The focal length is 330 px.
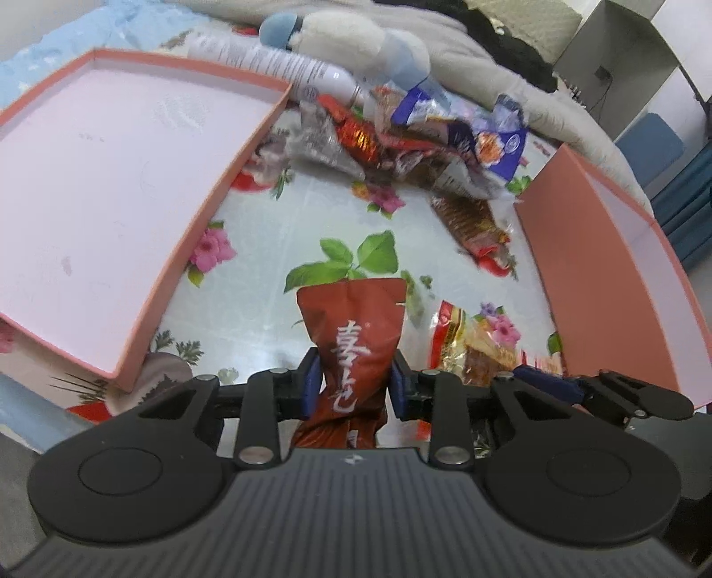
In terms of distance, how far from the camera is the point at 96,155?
22.3 centimetres

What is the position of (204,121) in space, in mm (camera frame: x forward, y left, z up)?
(292, 159, 165)

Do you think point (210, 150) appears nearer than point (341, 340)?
No

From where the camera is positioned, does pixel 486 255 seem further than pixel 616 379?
Yes

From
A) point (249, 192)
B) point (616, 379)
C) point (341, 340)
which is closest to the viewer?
point (341, 340)

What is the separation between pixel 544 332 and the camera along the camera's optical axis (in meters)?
0.311

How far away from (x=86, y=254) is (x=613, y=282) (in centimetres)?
44.8

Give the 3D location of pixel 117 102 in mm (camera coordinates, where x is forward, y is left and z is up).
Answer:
(266, 274, 203)

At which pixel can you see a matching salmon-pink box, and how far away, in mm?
(574, 266), 309 mm

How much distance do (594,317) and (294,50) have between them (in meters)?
0.463

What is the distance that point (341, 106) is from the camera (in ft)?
1.113

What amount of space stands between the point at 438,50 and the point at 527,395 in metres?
0.652

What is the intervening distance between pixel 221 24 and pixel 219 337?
0.610 m

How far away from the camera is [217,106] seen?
0.312 m

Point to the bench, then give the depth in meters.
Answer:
(276, 248), 0.247 meters

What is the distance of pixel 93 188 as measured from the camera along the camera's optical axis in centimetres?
20.7

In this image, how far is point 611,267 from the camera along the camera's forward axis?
25.8 cm

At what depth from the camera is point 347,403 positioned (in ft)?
0.403

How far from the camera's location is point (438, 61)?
0.523 m
